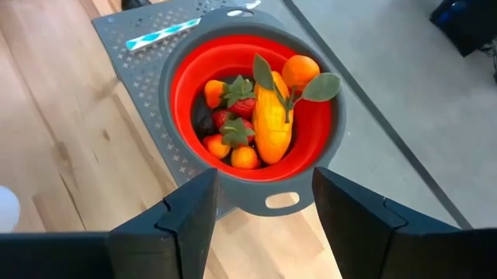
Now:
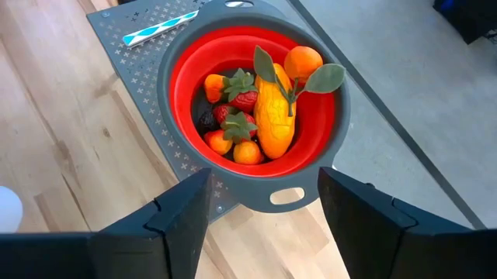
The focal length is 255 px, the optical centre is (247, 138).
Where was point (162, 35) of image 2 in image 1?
[164, 41]
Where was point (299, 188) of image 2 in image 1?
[294, 193]
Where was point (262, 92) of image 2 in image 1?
[260, 99]
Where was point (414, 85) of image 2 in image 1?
[411, 96]
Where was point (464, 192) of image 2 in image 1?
[460, 203]
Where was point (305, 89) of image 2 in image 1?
[302, 97]
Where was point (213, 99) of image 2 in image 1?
[213, 104]
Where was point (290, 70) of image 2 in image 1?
[288, 78]
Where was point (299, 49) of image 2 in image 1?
[297, 58]
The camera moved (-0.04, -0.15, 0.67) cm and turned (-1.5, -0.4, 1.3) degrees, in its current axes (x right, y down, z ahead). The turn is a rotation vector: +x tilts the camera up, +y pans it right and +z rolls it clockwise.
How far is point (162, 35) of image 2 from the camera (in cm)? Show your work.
In image 1: (164, 41)
Lens distortion: small
Without the rotation = (164, 41) rotated by (1.5, 0.4, -1.3) degrees = (163, 35)
Parallax in x = 163 - 162 = 1 px, too small to triangulate
Depth by eye ~ 34.8 cm
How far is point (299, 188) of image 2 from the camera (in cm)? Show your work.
In image 1: (294, 193)
Lens distortion: small
Without the rotation = (294, 193) rotated by (1.5, 0.4, -1.3) degrees = (297, 185)
Parallax in y = 185 - 188 = -3 px, too small to triangulate
Depth by eye ~ 23.5 cm
